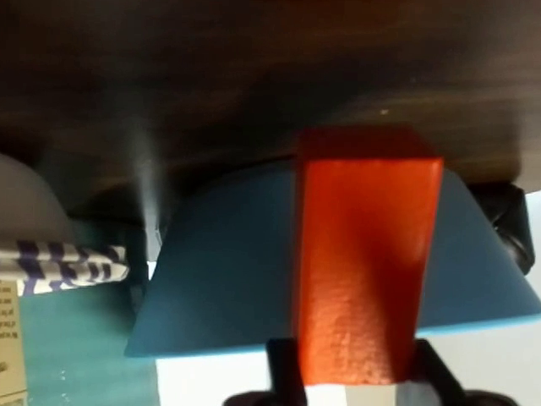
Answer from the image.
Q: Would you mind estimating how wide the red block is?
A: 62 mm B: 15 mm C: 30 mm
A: C
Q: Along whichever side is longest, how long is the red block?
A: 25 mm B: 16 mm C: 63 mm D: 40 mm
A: C
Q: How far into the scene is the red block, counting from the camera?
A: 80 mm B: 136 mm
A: B
